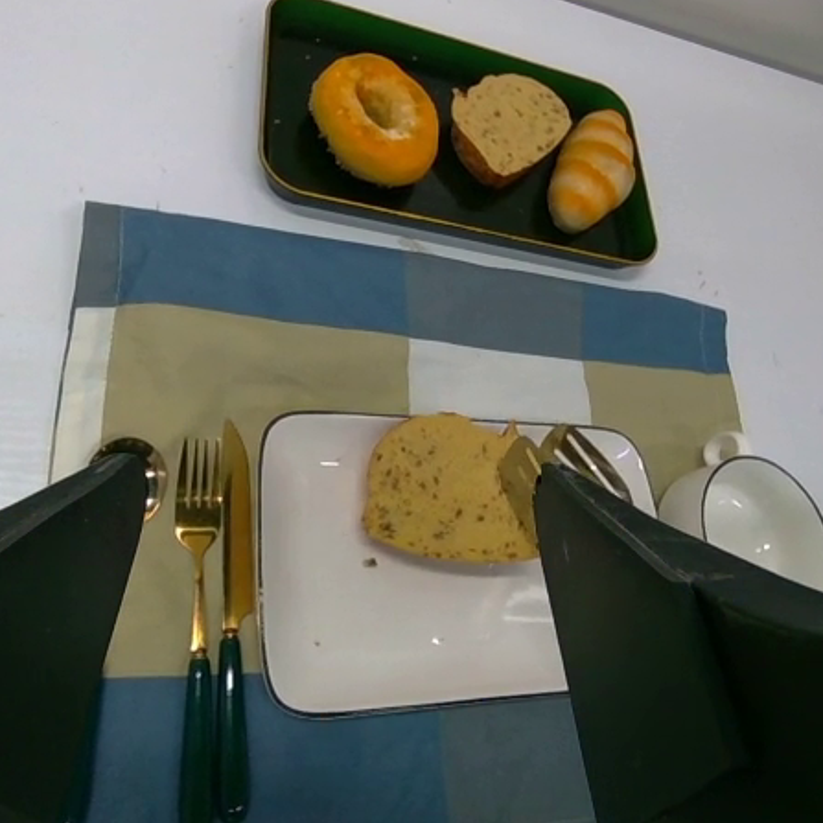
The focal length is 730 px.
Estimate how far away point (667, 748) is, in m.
0.091
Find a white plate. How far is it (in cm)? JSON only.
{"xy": [404, 632], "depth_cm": 38.5}
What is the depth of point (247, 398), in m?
0.408
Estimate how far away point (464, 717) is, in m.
0.385
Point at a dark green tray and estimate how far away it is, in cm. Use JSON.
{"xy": [313, 30], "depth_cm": 53.8}
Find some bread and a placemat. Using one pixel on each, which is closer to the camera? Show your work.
Bread: at (509, 120), depth: about 54.1 cm
Placemat: at (207, 323), depth: about 41.1 cm
Compare the depths: 41.1 < 54.1
Closer to the camera: placemat
